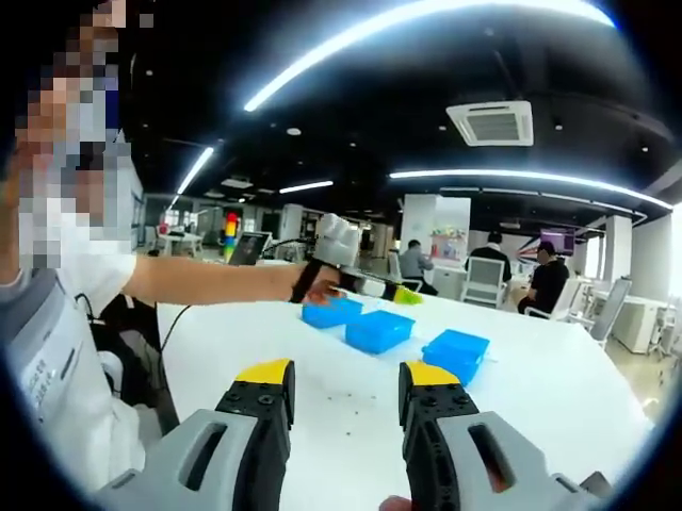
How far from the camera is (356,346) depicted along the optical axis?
515mm

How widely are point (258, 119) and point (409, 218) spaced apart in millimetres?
3467

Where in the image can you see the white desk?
[554,394]

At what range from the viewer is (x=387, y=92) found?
1963mm

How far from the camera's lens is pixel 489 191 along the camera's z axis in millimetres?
4251

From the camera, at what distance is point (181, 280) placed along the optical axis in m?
0.292

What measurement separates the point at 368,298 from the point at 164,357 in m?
0.846

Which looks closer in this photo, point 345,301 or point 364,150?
point 345,301

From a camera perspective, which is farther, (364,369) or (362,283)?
(364,369)

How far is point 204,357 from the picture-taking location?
34.9 centimetres

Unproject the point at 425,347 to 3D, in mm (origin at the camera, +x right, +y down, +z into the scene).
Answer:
(164, 182, 413)

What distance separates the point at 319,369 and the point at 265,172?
528.0 cm

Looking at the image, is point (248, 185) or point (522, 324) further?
point (248, 185)

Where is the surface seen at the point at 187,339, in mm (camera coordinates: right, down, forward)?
(-358, 183, 394)

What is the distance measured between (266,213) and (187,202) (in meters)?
2.379

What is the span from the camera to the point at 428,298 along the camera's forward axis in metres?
1.105

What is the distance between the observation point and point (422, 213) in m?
4.450

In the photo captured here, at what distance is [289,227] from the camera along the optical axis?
491.5cm
